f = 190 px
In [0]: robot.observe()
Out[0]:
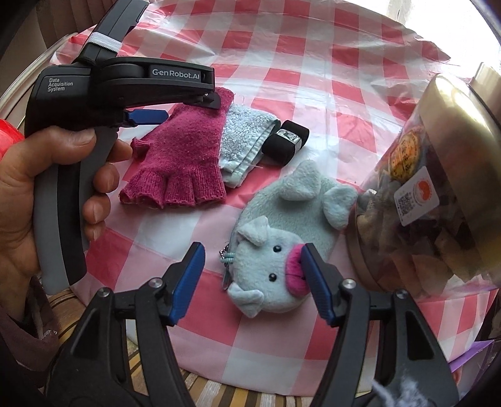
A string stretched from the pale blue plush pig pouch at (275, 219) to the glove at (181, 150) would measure 106 mm.
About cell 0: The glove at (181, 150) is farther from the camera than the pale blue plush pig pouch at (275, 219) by 26 mm.
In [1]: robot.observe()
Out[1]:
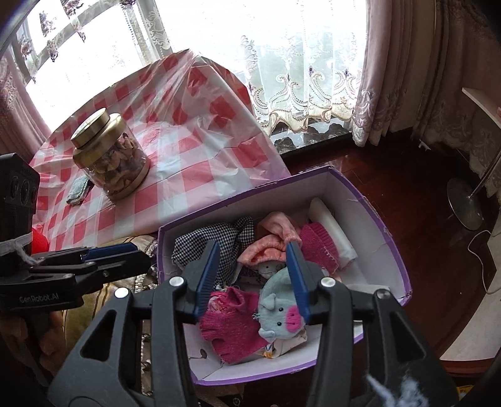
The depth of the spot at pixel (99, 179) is 301 mm.
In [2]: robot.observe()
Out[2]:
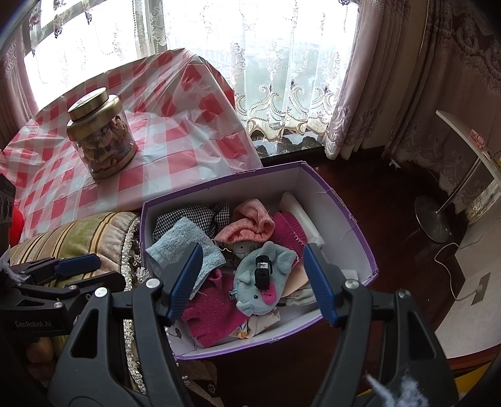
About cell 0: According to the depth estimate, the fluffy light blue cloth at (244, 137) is 171 mm from the camera.
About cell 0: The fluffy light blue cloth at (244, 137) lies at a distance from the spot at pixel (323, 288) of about 139 mm.
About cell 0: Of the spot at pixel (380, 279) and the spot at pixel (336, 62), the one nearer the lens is the spot at pixel (380, 279).
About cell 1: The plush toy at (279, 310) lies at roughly 227 mm from the camera.
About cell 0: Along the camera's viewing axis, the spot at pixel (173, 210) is 161 mm out.
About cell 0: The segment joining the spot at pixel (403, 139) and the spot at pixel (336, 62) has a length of 308 mm.
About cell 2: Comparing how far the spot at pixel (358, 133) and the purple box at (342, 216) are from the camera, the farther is the spot at pixel (358, 133).
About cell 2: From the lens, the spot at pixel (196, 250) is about 107 mm away.
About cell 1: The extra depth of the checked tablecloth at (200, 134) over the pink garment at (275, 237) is 92 mm.
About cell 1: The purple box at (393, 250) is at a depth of 204 mm.
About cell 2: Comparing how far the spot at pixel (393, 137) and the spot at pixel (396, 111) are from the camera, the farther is the spot at pixel (393, 137).
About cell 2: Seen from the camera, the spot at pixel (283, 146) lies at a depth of 1232 mm.
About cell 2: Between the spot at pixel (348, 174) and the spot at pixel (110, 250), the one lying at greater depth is the spot at pixel (348, 174).
